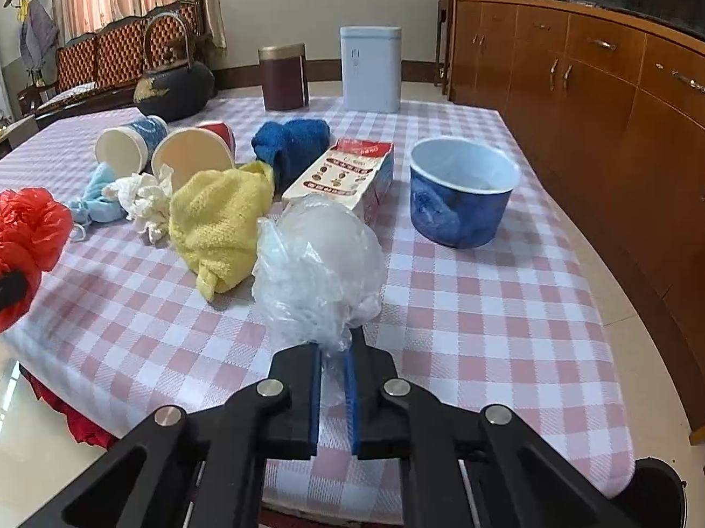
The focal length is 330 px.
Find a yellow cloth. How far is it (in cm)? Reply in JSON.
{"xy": [217, 222], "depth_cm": 18.1}
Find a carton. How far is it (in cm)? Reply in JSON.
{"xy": [341, 181], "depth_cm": 22.7}
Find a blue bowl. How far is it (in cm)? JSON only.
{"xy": [460, 192], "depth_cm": 18.6}
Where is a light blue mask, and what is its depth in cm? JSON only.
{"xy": [100, 202], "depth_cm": 25.5}
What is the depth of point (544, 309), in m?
0.166
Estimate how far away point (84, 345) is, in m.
0.159
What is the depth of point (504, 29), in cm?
118.6
